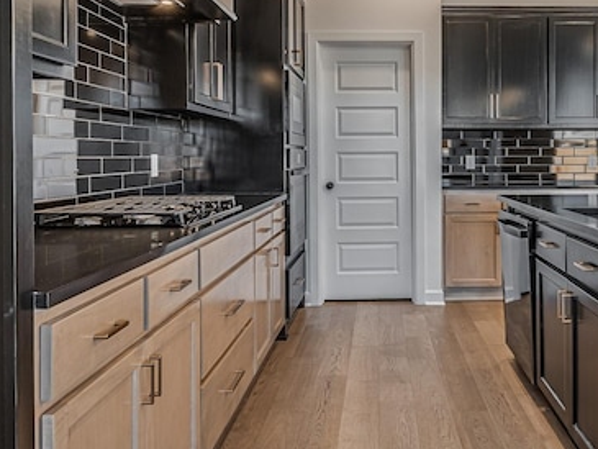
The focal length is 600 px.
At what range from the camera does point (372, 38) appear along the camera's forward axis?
435 centimetres

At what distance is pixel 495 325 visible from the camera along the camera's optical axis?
396 centimetres

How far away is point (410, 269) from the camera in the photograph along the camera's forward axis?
468 centimetres

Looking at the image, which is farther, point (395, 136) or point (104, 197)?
point (395, 136)

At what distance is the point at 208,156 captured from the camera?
12.0ft

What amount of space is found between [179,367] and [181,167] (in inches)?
73.0

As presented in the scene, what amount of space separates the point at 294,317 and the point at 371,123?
158cm

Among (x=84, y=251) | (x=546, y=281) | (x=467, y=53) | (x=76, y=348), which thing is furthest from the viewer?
(x=467, y=53)

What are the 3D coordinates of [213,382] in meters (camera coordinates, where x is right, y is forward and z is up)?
(-0.28, 2.15, -0.53)

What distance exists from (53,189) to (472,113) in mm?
3389

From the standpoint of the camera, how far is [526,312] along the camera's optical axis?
8.97 feet

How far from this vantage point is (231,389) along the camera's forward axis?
2.41m

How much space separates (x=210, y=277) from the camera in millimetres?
2073

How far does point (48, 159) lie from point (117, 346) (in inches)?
41.3

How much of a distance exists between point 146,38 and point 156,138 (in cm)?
60

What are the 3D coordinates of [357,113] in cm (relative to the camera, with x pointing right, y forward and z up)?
(46, 461, 87)

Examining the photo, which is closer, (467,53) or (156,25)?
(156,25)

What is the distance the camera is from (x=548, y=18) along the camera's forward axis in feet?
14.8

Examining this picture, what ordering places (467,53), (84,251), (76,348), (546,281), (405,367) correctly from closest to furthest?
(76,348) < (84,251) < (546,281) < (405,367) < (467,53)

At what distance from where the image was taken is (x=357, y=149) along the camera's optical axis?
4.64 m

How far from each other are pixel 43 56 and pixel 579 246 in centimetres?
173

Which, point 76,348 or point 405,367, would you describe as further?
point 405,367

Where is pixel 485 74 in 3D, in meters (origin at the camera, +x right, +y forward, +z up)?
(1.49, 4.58, 1.20)
